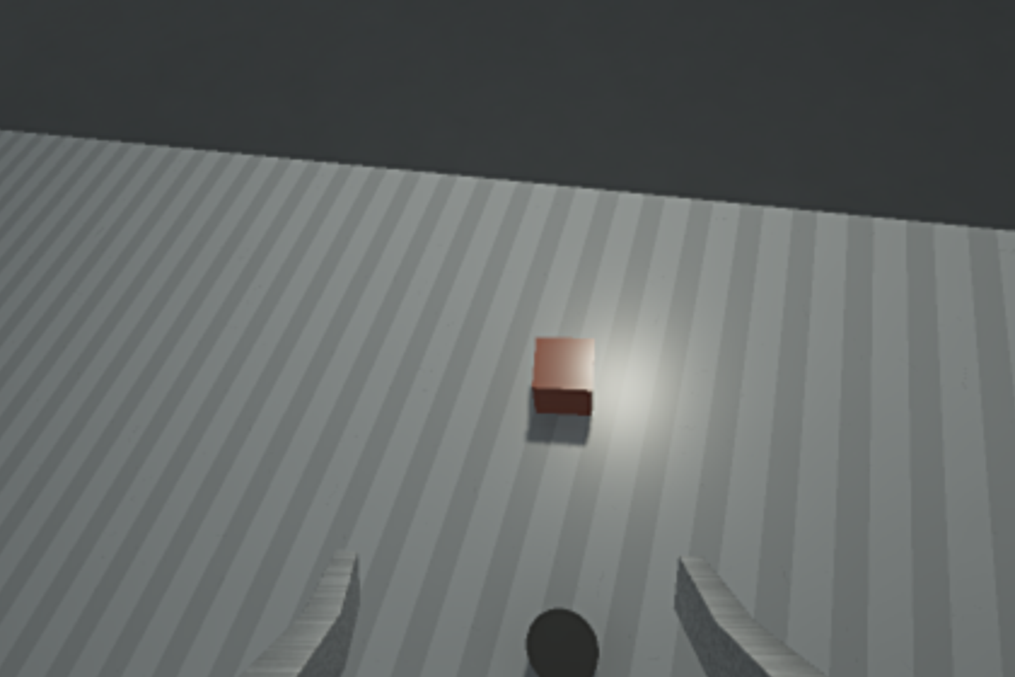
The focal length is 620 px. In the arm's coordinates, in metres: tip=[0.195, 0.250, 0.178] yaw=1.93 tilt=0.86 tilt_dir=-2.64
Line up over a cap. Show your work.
Cap: pixel (561, 649)
Going straight down, the gripper lands at: (556, 673)
Offset right in the picture ≈ 0.003 m
Offset up in the picture ≈ 0.011 m
Picture right, in the arm's axes = (cos(yaw), sin(yaw)) = (cos(1.93), sin(1.93)) = (-0.352, 0.936)
Picture up, in the arm's axes = (-sin(yaw), cos(yaw)) = (-0.936, -0.352)
Move = offset right × picture right + offset up × picture up = 0.003 × (-0.352, 0.936) + 0.011 × (-0.936, -0.352) = (-0.011, -0.001) m
New position = tip + move = (0.195, 0.250) + (-0.011, -0.001) = (0.184, 0.249) m
Distance to move = √((-0.011)² + (-0.001)²) = 0.011 m
Lined up already (within 0.02 m)? 0.011 < 0.02, so yes
